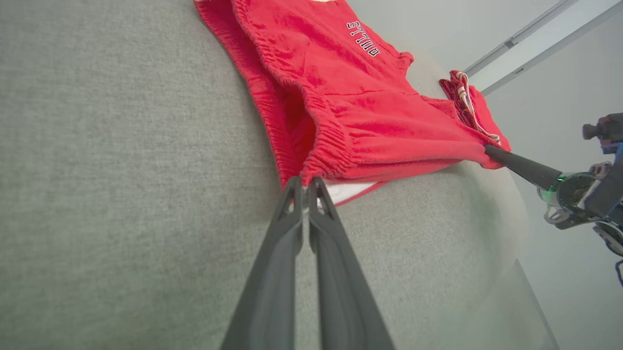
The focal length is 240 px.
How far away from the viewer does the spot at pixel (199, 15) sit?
The camera is separated from the spot at pixel (199, 15) by 18.6 cm.
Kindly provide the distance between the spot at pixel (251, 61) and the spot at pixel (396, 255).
Taking depth into account, the spot at pixel (251, 61) and the spot at pixel (396, 255) are 19.6 cm apart.
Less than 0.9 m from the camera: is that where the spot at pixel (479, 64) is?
no
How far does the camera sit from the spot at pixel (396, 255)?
The distance between the lens and the spot at pixel (396, 255) is 19.9 cm.
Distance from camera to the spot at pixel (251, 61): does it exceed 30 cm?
no
